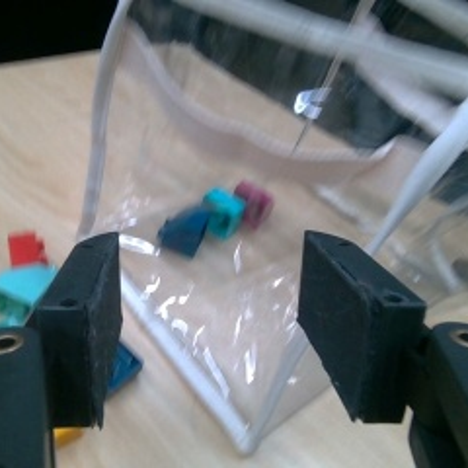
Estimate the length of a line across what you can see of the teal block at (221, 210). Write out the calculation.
Physical span ≈ 3.9 cm
Edges: (210, 233), (230, 193)
Span in pixels = sqrt((230 - 210)^2 + (233 - 193)^2) = 45 px
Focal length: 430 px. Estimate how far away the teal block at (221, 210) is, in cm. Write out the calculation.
Distance = focal length * physical span / span in pixels = 430 * 3.9 / 45 = 37.3 cm
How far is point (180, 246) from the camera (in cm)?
34.5
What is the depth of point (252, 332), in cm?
30.2
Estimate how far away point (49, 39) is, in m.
1.327
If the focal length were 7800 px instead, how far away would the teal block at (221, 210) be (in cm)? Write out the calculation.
Distance = focal length * physical span / span in pixels = 7800 * 3.9 / 45 = 676.0 cm
